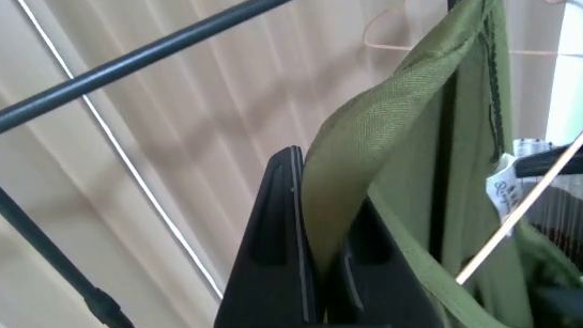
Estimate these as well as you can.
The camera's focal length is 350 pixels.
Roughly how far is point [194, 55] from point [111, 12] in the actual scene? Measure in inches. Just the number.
5.7
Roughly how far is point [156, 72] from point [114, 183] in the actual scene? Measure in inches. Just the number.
8.9
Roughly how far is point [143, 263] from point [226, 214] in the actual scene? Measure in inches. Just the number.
8.2
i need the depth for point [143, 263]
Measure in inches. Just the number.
29.4
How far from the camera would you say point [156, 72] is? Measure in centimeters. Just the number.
61.7
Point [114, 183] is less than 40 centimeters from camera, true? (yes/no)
No.
